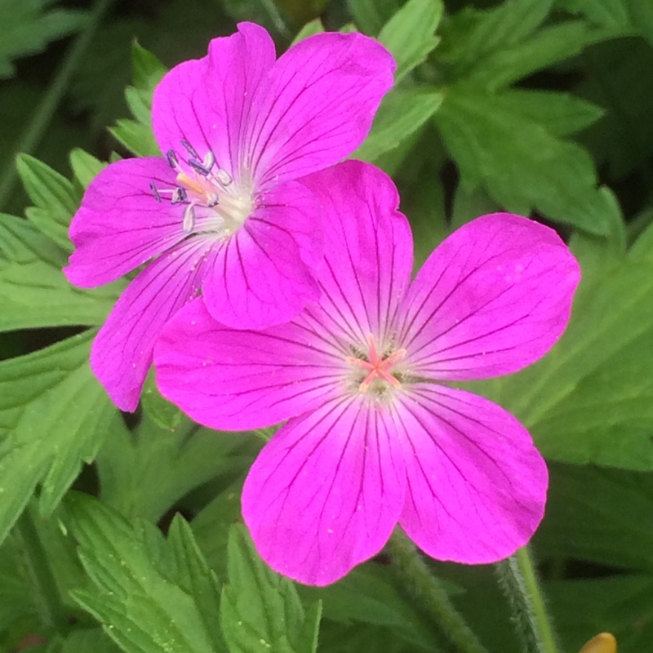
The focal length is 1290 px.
[request] Would the green leaf located at x=521, y=161 be farther from the viewpoint than the flower petal located at x=326, y=492?
A) No
B) Yes
[reply] B
[request] Depth to the spot at x=43, y=254, please.
A) 0.077 m
B) 0.037 m
C) 0.018 m
D) 0.160 m
[reply] D
[request] Let me know the depth of the spot at x=169, y=270.
A) 0.028 m
B) 0.060 m
C) 0.130 m
[reply] C
[request] Which of these is closer to the viewer: the spot at x=583, y=28 or the spot at x=437, y=397?
A) the spot at x=583, y=28
B) the spot at x=437, y=397
[reply] B
[request] The flower petal located at x=326, y=492 to the spot at x=437, y=397, how far?
[reply] 0.015 m
